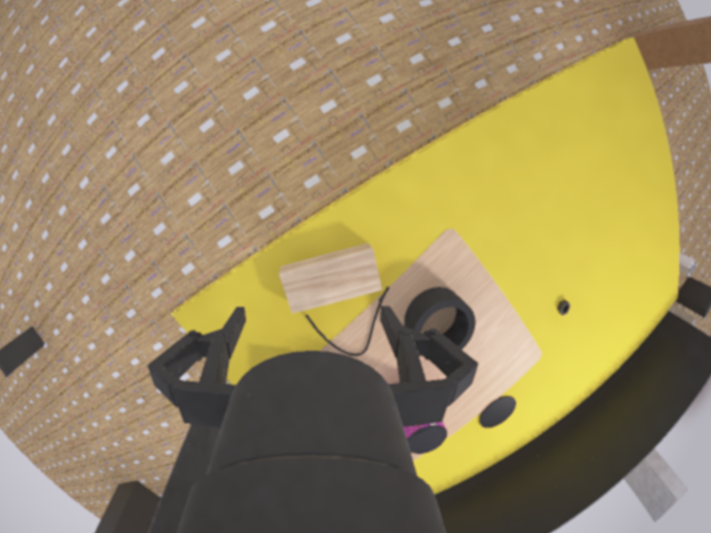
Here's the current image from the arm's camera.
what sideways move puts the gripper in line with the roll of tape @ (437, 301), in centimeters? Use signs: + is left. -16.7
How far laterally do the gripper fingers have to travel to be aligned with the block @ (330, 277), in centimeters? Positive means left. -2.3
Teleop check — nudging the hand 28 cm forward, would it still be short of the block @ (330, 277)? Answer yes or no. No.
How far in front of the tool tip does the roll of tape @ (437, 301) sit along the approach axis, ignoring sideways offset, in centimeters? 18.7
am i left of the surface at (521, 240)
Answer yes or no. Yes.
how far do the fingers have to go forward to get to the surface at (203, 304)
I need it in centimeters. 23.1
